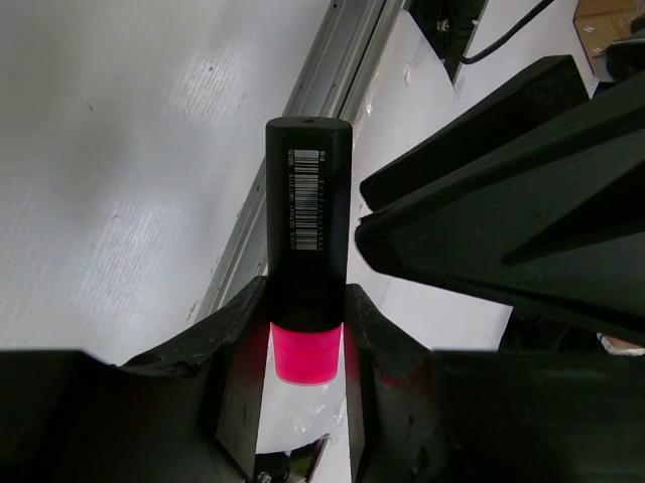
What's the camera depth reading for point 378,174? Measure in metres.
Roughly 0.139 metres from the viewpoint.
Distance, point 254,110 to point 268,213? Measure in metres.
Straight line: 0.166 metres.
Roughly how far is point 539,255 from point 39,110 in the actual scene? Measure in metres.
Estimated: 0.218 metres.
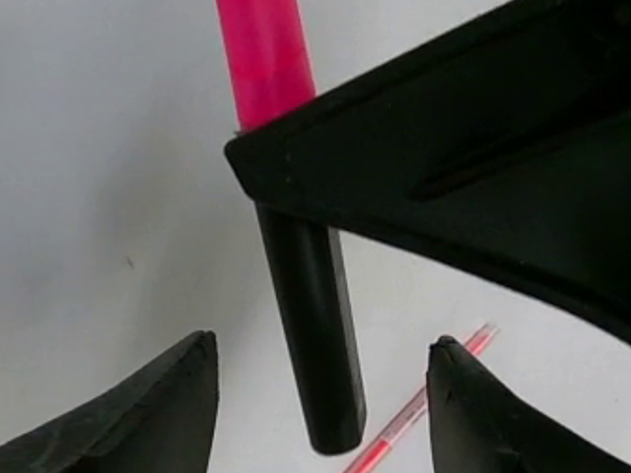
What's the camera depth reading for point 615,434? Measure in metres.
Roughly 0.592 metres from the viewpoint.
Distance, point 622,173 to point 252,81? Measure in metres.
Straight line: 0.070 metres.
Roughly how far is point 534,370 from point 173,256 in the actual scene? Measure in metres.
Estimated: 0.290 metres.
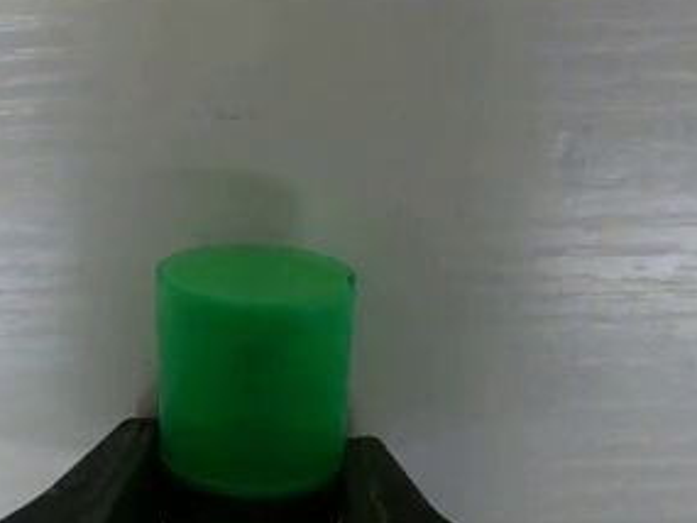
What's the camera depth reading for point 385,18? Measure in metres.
Roughly 0.123 metres from the viewpoint.
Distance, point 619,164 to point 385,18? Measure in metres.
Straight line: 0.039 metres.
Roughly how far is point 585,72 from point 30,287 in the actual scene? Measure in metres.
Estimated: 0.081 metres.
